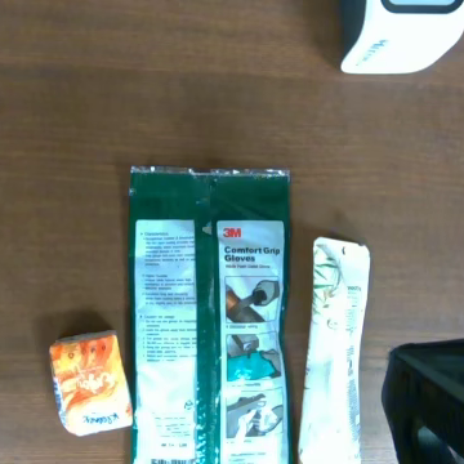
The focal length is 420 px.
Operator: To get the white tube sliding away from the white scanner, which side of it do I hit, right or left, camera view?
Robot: right
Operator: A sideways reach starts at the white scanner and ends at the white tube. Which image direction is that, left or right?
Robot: left
